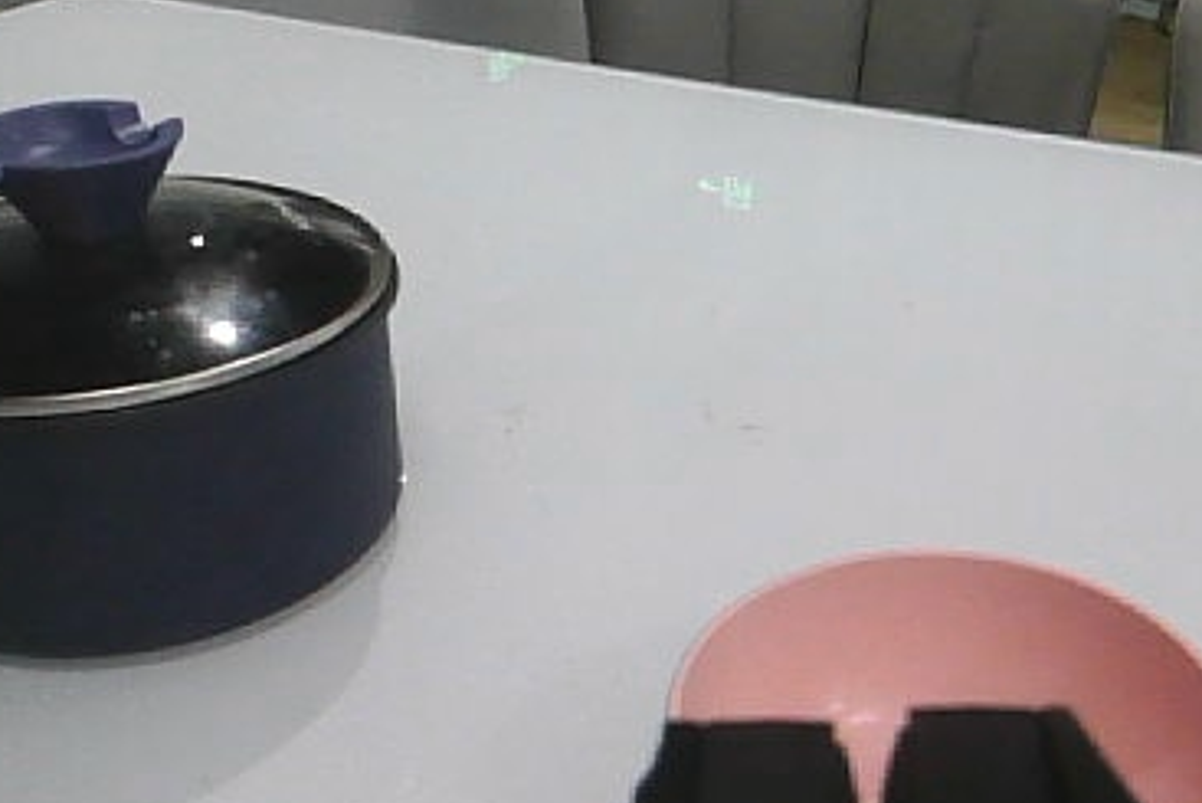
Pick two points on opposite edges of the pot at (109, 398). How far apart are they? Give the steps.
Physical span: about 16.6 cm
Edge pixels: (98, 103), (98, 653)
Span in pixels = 653 - 103 = 550 px
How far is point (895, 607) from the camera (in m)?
0.43
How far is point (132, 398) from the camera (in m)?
0.43
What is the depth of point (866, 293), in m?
0.73
